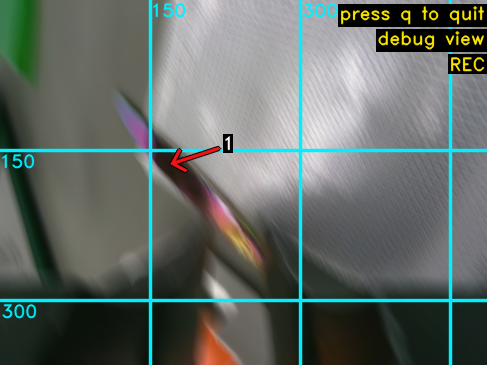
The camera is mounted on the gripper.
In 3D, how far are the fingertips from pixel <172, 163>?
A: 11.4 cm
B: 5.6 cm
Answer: B
